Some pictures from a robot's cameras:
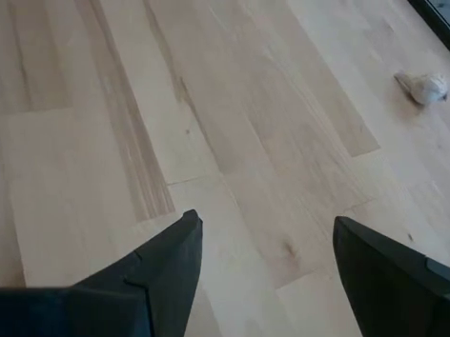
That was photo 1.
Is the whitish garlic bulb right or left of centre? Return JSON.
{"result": "right"}
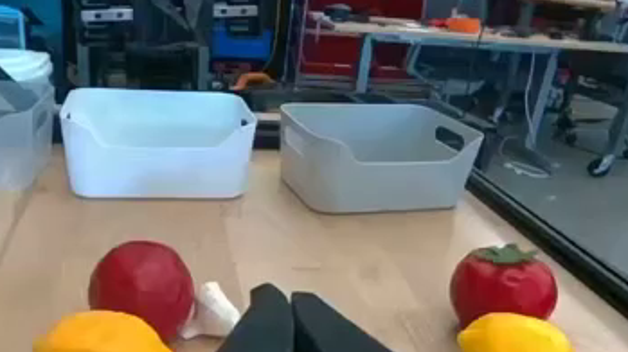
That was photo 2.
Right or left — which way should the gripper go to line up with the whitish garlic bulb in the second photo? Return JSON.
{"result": "left"}
